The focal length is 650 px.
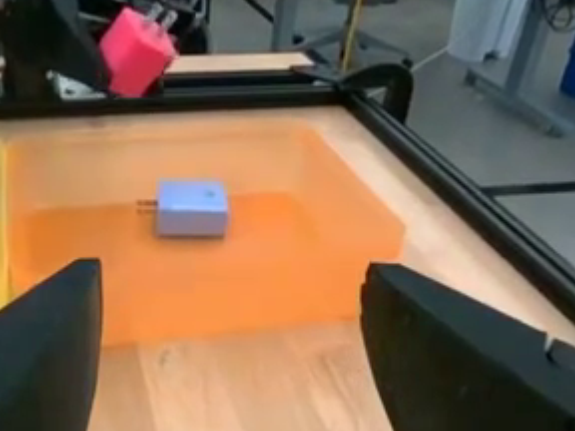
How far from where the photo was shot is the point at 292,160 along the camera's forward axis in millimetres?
579

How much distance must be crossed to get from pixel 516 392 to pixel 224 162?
50.1 centimetres

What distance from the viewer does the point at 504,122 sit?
300.1 cm

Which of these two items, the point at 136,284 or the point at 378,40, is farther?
the point at 378,40

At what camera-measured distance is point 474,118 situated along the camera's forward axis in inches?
117.56

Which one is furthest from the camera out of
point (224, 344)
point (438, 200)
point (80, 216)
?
point (438, 200)

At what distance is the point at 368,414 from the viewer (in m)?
0.394

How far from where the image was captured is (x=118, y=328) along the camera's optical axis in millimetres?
394

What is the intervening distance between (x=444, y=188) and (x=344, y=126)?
0.155 metres

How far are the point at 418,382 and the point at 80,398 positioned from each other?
46 millimetres

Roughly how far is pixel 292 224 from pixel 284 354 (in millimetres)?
151

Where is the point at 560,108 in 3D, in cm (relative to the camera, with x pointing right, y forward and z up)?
(122.0, 321.1, 49.7)

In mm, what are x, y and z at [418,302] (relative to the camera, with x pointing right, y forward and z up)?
(17, 92, -11)

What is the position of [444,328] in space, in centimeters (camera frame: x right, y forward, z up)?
(1.8, 8.5, -1.4)

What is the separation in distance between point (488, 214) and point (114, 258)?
31.2 cm

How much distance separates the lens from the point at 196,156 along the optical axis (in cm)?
55.2

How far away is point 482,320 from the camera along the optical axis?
0.086 meters

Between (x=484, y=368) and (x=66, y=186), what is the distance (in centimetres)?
49.0

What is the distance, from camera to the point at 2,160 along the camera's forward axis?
0.444 meters

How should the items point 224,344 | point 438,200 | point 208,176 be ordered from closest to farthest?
point 224,344, point 208,176, point 438,200

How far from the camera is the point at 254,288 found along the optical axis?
41.3 centimetres

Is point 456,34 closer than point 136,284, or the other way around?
point 136,284

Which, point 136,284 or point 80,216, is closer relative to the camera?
point 136,284
